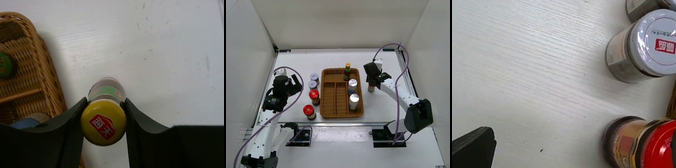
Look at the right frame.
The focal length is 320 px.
Could you check which is nearer to the camera, the lilac-lidded jars at (661, 42) or the spot at pixel (566, 29)?
Answer:
lilac-lidded jars at (661, 42)
Give the depth of the spot at pixel (572, 57) relative to the camera. Measure in m. Number only.
Answer:
0.370
Please compute the straight-line distance between the spot at pixel (565, 63) and the lilac-lidded jars at (661, 42). Measure in m. Number only.
Answer:
0.120
How far is the spot at pixel (565, 63) from where the picture was taken (m)? Number only.
Answer:
0.368
How far away does the spot at pixel (551, 51) sit from the point where this was shot (m)? Number only.
Answer:
0.366
